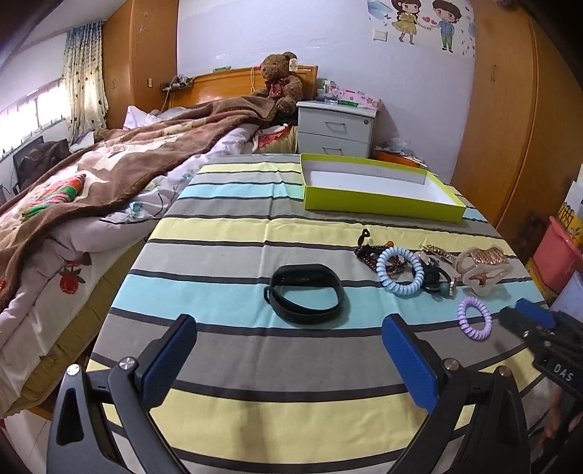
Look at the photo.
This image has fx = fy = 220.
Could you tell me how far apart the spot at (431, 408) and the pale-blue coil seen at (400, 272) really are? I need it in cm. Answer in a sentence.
A string stretched from the spot at (431, 408) to the pale-blue coil seen at (400, 272) would measure 18 cm.
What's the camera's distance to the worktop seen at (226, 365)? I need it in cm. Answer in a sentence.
The distance from the camera to the worktop seen at (226, 365) is 14 cm.
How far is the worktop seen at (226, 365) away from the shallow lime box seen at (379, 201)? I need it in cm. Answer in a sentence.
The shallow lime box seen at (379, 201) lies at a distance from the worktop seen at (226, 365) of about 26 cm.
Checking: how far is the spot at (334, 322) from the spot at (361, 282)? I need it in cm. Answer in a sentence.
The spot at (334, 322) and the spot at (361, 282) sit about 5 cm from each other.
